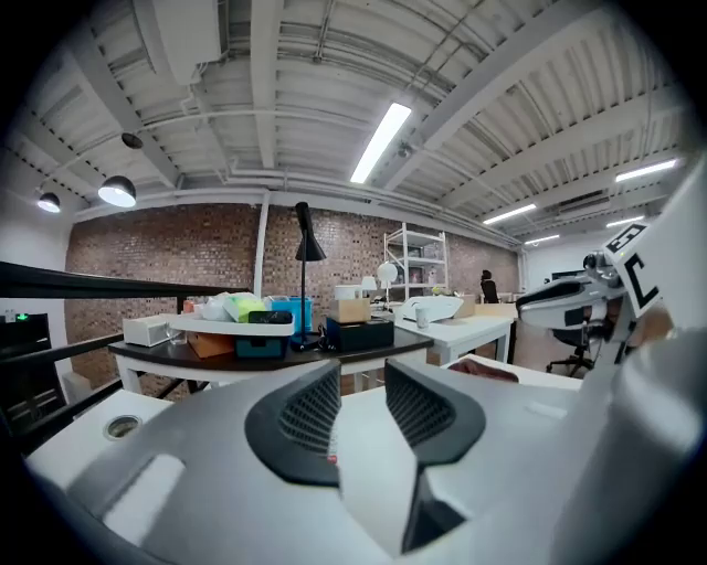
[INFO] estimated 3D distance, the spot at pixel (x=456, y=356) to the spot at pixel (x=223, y=343): 79 centimetres
[INFO] lamp pixel: (x=303, y=249)
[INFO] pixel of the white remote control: no white remote control in this image
